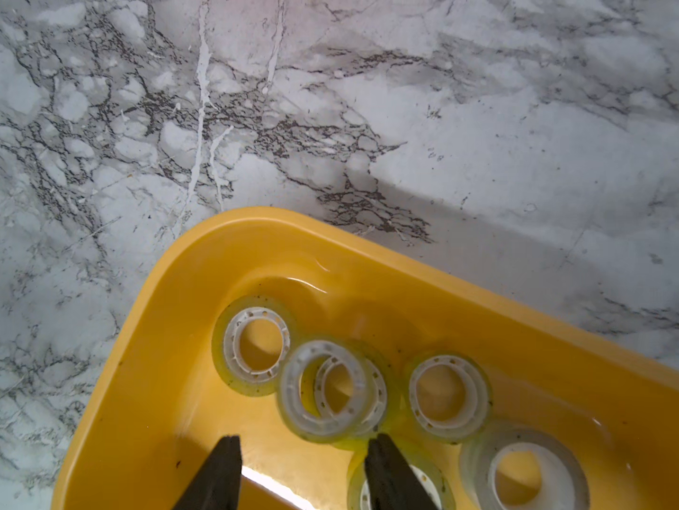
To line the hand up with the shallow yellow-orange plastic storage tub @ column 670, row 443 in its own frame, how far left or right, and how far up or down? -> right 15 cm and down 3 cm
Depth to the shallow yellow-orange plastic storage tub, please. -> 13 cm
